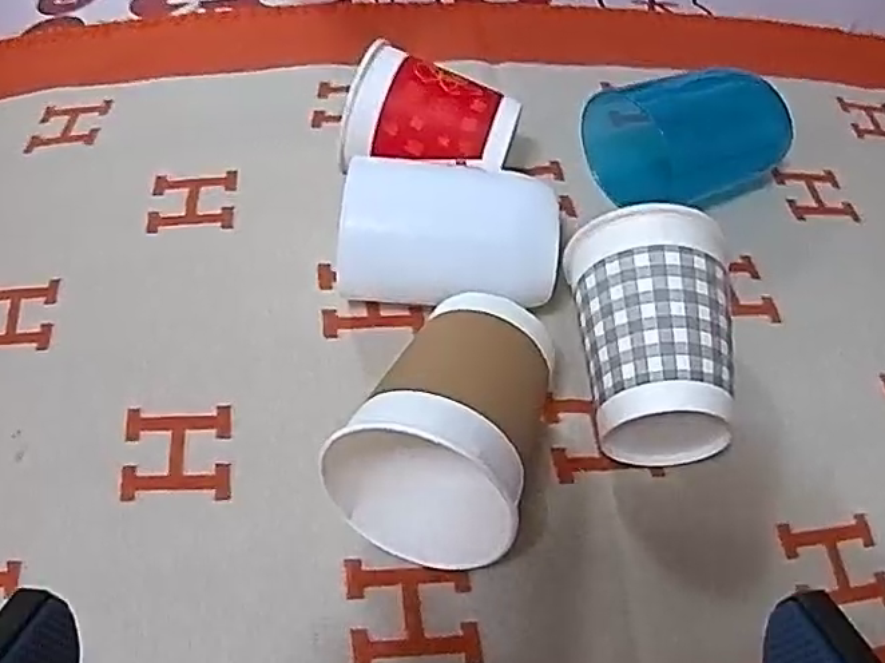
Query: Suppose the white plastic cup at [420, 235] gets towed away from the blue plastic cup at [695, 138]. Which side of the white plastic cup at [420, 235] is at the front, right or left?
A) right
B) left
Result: B)
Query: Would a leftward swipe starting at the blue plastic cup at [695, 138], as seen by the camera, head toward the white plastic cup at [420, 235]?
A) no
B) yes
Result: B)
